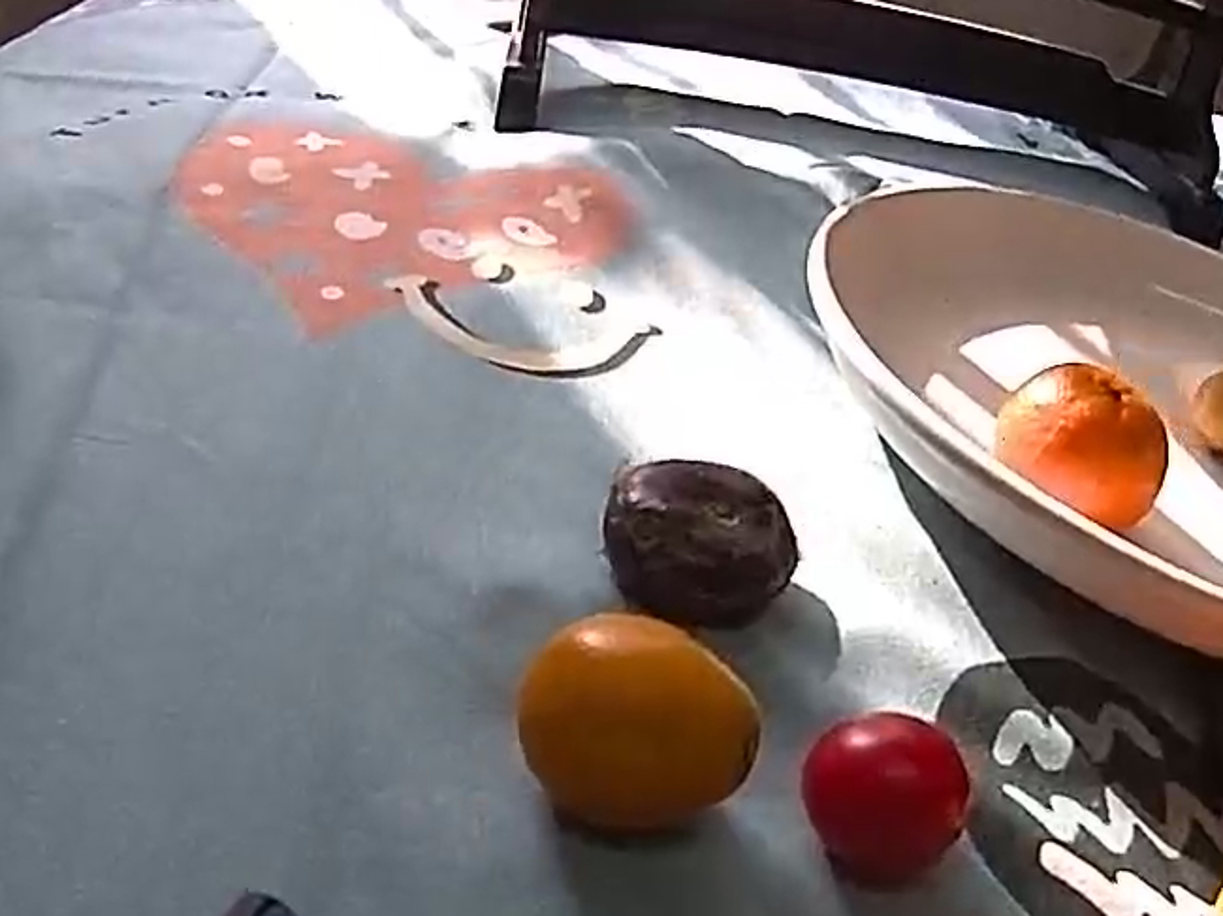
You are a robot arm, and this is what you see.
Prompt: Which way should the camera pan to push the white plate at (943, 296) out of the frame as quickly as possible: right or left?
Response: Left

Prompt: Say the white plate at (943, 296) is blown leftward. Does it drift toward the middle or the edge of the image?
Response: The middle

